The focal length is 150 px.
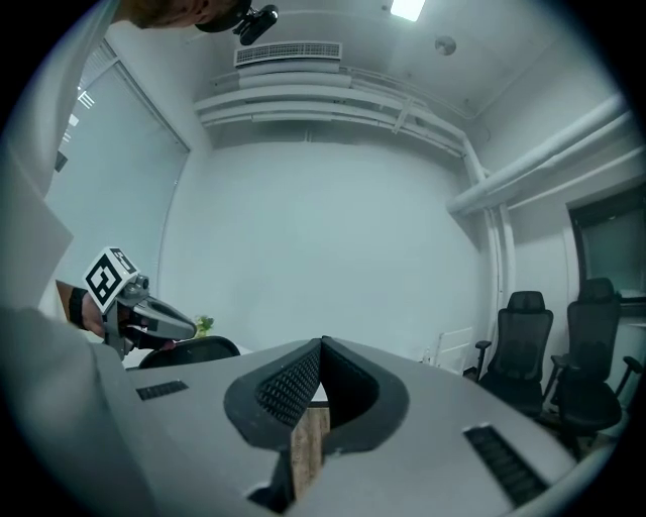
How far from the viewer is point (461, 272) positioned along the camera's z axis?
1345 millimetres

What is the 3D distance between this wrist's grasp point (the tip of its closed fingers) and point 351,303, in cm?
118.4

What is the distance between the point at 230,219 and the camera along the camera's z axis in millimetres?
1260

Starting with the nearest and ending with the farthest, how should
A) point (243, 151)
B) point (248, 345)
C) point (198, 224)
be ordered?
point (248, 345) < point (198, 224) < point (243, 151)

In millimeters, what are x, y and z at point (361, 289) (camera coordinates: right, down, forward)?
(322, 232, 1249)

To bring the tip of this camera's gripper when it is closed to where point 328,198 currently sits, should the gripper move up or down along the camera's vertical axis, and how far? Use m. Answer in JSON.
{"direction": "up", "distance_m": 0.639}

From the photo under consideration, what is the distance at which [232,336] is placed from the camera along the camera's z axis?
1122 millimetres

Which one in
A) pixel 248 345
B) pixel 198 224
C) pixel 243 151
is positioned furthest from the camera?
pixel 243 151

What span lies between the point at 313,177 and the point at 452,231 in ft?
5.355

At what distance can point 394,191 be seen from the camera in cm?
140.8

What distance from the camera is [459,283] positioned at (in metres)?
1.326

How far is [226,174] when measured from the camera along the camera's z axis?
52.05 inches

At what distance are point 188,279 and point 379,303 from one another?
1.766 meters

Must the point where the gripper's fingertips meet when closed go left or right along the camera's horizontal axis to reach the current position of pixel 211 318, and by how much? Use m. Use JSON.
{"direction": "left", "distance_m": 0.764}

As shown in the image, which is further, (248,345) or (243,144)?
(243,144)

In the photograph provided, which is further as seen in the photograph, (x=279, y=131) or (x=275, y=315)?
(x=279, y=131)

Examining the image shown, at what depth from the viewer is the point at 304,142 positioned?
1.425 m

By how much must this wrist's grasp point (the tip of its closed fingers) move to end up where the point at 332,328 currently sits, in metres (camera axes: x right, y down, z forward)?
(0.081, 0.497, 1.084)

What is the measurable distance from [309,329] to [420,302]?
1.044 m

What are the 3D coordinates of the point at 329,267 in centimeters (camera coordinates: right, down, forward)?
(4.9, 4.4, 125.7)

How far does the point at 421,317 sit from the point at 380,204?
3.784 feet

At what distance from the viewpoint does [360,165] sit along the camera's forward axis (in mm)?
1426

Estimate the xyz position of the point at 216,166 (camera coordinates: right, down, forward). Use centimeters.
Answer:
(-119.8, -107.2, 133.0)

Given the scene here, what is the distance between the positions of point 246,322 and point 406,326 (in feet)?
4.601

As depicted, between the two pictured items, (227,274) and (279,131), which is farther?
(279,131)

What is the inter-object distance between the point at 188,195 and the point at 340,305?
1.793m

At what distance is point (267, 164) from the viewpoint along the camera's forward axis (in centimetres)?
136.1
